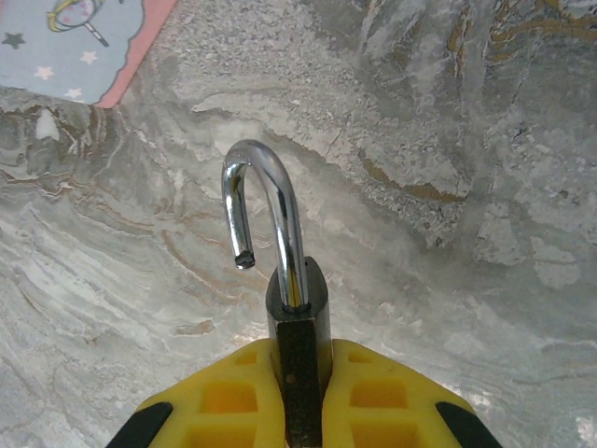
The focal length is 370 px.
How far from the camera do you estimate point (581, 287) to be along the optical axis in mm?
107

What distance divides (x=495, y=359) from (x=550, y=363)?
0.60 inches

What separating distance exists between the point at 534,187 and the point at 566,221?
0.044 feet

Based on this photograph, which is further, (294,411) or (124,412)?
(124,412)

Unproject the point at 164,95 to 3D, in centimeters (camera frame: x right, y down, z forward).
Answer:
(-6.4, -6.0, 17.0)

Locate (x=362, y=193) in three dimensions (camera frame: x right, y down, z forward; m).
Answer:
(0.023, -0.011, 0.134)

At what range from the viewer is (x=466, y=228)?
120 mm

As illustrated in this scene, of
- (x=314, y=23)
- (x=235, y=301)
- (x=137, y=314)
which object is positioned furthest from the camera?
(x=137, y=314)

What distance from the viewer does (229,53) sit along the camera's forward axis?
0.15m

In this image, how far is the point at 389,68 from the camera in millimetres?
126

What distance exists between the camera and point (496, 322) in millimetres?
118

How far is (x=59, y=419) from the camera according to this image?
9.05 inches

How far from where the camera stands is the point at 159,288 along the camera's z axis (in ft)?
0.60

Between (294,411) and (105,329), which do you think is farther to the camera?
(105,329)

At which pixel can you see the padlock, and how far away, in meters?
(296, 313), 0.074 meters

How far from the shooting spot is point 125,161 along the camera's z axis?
0.607ft

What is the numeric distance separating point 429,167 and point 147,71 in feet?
0.45

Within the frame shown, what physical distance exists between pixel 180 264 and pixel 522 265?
0.14 m
